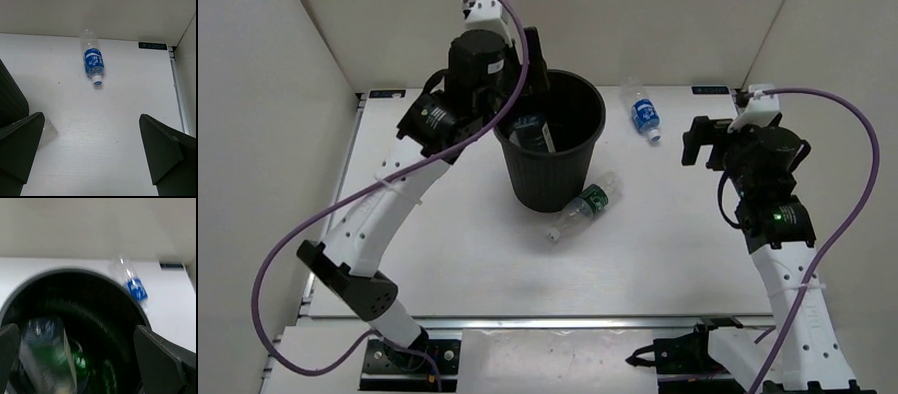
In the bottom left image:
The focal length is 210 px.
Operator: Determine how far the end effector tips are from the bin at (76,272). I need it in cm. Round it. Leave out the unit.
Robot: 24
